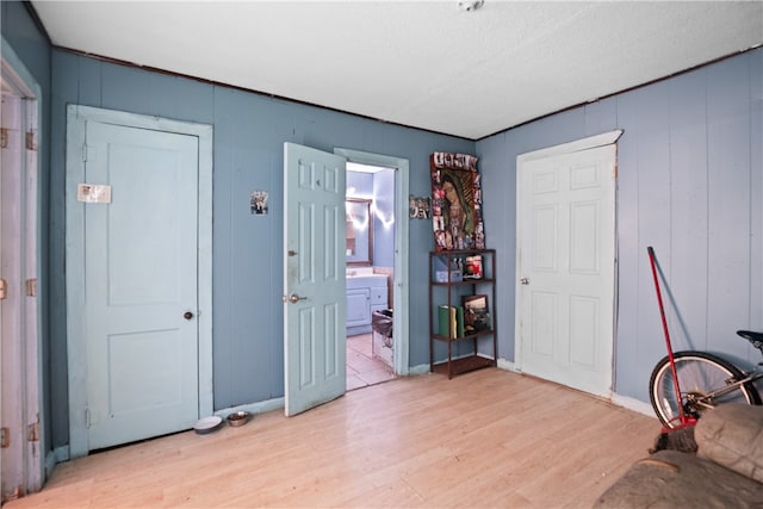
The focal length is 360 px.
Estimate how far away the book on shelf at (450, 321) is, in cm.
369.7
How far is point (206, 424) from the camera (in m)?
2.541
